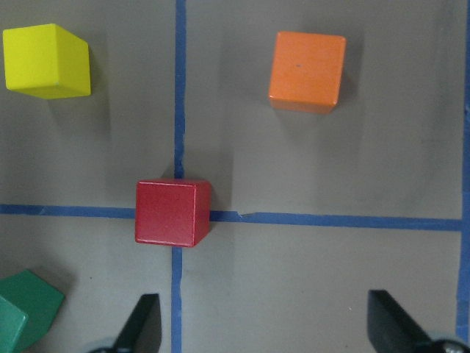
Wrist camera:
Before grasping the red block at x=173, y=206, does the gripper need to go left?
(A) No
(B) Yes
B
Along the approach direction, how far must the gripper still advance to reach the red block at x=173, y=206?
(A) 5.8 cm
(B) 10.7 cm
B
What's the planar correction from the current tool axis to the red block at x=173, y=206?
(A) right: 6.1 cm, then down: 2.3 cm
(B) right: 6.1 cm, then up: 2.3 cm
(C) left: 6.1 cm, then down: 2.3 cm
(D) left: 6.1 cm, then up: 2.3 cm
D
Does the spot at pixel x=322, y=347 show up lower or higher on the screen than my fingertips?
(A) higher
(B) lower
B
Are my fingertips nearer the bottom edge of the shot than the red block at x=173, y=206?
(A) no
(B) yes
B
